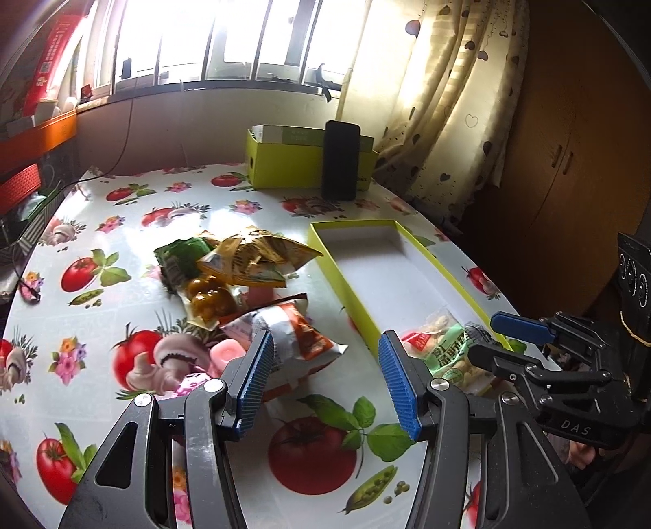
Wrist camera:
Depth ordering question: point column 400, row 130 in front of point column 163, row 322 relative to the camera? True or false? false
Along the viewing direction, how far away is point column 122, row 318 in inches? Close to 7.7 inches.
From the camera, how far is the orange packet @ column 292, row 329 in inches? Looks like 6.7 inches.
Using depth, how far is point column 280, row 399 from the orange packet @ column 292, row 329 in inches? 2.7 inches
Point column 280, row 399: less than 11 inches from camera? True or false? true
